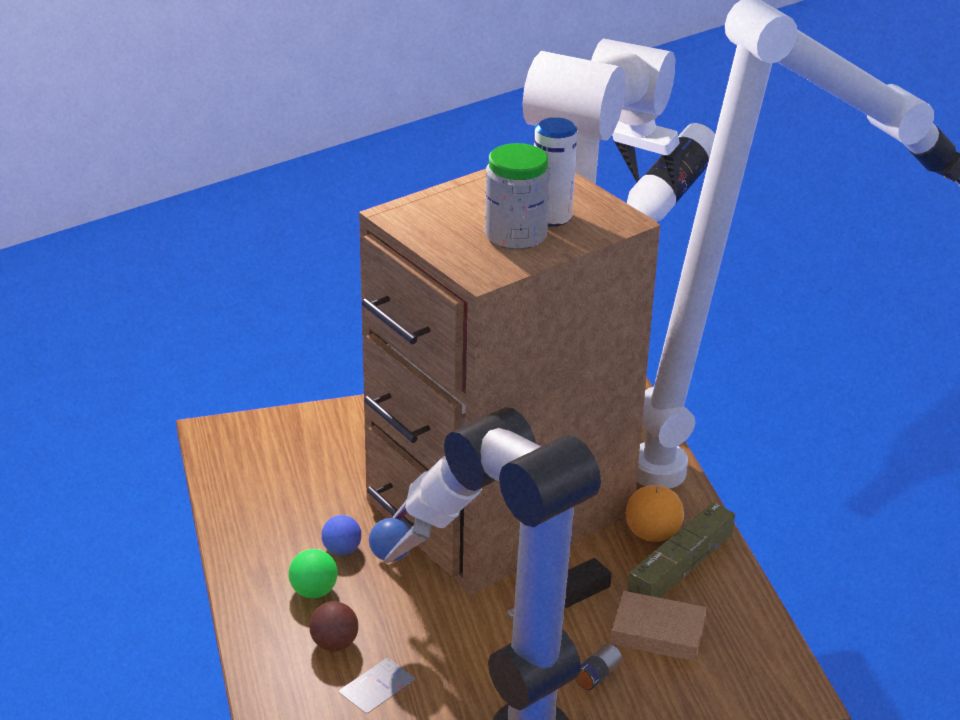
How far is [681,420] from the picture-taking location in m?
2.409

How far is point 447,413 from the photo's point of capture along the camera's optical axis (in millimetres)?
2128

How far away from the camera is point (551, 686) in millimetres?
1944

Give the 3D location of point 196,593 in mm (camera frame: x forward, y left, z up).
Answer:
(3231, 554, -456)

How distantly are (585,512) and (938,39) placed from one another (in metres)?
3.691

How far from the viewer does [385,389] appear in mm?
2245

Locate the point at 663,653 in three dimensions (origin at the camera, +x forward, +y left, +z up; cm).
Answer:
(218.1, -24.2, -38.7)

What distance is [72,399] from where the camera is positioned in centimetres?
375.2

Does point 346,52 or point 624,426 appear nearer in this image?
point 624,426

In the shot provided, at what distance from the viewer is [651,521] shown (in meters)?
2.324

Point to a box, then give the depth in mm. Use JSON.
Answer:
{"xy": [658, 625], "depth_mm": 2191}

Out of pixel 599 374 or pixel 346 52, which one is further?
pixel 346 52

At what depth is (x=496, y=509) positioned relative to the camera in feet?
7.275

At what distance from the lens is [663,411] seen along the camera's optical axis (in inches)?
94.65

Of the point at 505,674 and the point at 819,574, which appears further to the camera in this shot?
the point at 819,574

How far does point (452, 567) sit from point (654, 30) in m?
3.467

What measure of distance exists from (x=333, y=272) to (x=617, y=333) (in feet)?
6.921

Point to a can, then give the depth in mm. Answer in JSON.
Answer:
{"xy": [560, 165], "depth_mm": 2087}

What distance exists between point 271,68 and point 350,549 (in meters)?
2.503
